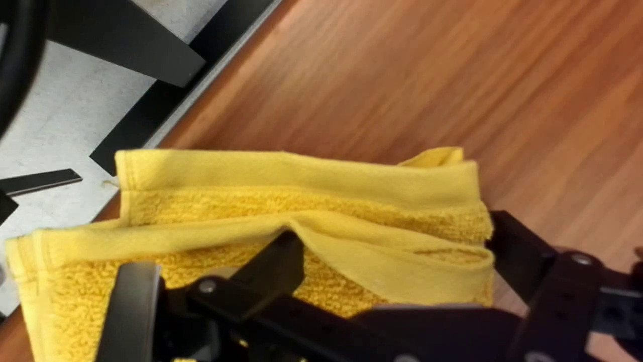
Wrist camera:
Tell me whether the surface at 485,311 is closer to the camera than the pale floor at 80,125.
Yes.
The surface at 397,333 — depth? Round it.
Somewhere near 8 centimetres.
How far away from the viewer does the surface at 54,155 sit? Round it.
Depth: 81 centimetres.
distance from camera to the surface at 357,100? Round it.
Close to 15 centimetres.
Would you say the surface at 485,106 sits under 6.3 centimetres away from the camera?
No.
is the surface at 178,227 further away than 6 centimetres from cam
Yes.
